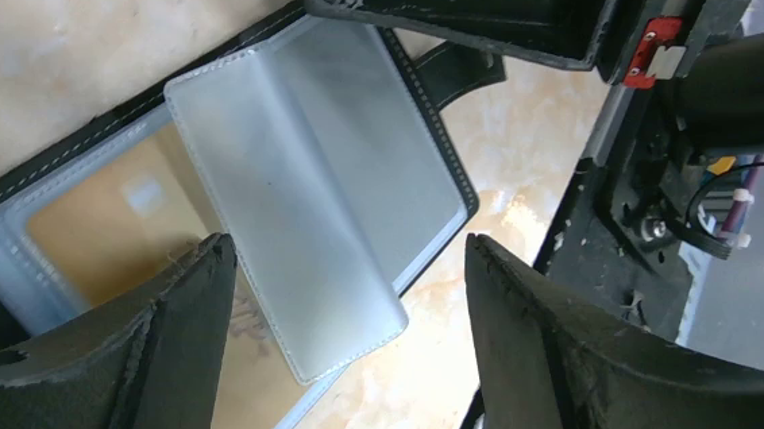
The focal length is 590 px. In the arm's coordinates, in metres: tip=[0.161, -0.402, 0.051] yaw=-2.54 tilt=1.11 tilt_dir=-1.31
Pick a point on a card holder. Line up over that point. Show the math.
Card holder: pixel (307, 154)
Spot straight below the gripper: (320, 249)
Error right in the picture ≈ -0.005 m
Error up in the picture ≈ 0.026 m
Picture right, in the arm's axes = (cos(yaw), sin(yaw)) = (cos(-2.54), sin(-2.54)) = (-0.824, -0.566)
Picture up, in the arm's axes = (-sin(yaw), cos(yaw)) = (0.566, -0.824)
Move = error right · picture right + error up · picture up = -0.005 · (-0.824, -0.566) + 0.026 · (0.566, -0.824) = (0.019, -0.019) m
Target = tip + move = (0.161, -0.402) + (0.019, -0.019) = (0.180, -0.421) m
Length of the move = √(0.019² + (-0.019)²) = 0.027 m
Lined up to begin with (within 0.02 m)? 0.027 ≥ 0.02, so no
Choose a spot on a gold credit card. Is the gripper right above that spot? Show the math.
Gold credit card: pixel (104, 235)
Spot straight below the gripper: (320, 249)
Error right in the picture ≈ -0.055 m
Error up in the picture ≈ 0.004 m
Picture right, in the arm's axes = (cos(yaw), sin(yaw)) = (cos(-2.54), sin(-2.54)) = (-0.824, -0.566)
Picture up, in the arm's axes = (-sin(yaw), cos(yaw)) = (0.566, -0.824)
Move = error right · picture right + error up · picture up = -0.055 · (-0.824, -0.566) + 0.004 · (0.566, -0.824) = (0.048, 0.028) m
Target = tip + move = (0.161, -0.402) + (0.048, 0.028) = (0.209, -0.374) m
Length of the move = √(0.048² + 0.028²) = 0.056 m
Lined up (within 0.02 m)? 0.056 ≥ 0.02, so no
